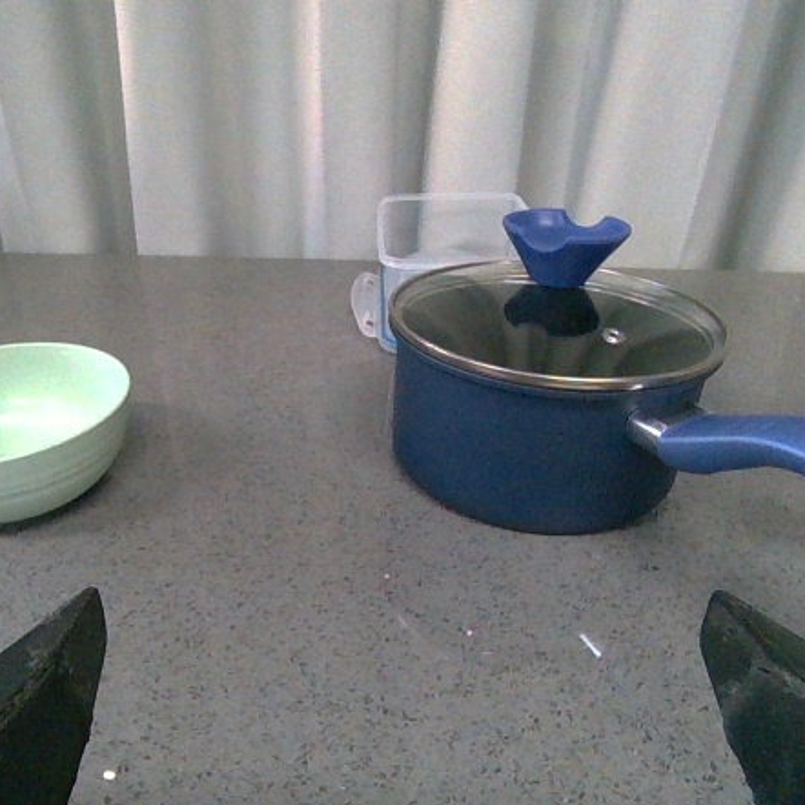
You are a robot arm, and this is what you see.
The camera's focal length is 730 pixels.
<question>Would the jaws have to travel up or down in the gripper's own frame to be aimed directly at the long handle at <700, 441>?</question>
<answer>Down</answer>
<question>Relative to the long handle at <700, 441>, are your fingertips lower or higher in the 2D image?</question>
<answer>Lower</answer>
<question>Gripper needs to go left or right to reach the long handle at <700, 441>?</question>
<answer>right</answer>
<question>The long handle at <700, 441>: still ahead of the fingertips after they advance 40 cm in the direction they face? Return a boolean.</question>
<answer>False</answer>
